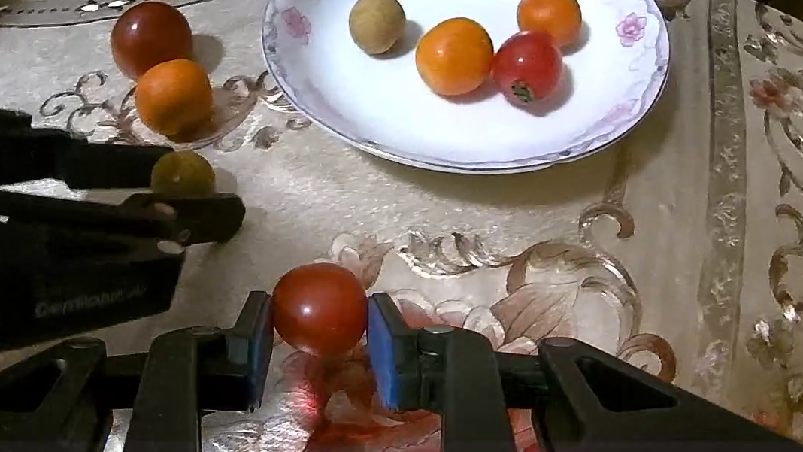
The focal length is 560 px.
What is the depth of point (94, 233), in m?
0.139
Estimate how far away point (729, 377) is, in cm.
14.6
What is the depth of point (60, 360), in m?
0.078
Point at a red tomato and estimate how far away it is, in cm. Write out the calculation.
Pixel: (319, 306)
Endpoints: (319, 262), (319, 360)
Size in the image = 360 - 262 = 98 px
Real size: about 2.5 cm
Distance = focal length * real size / size in the image = 560 * 2.5 / 98 = 14.3 cm
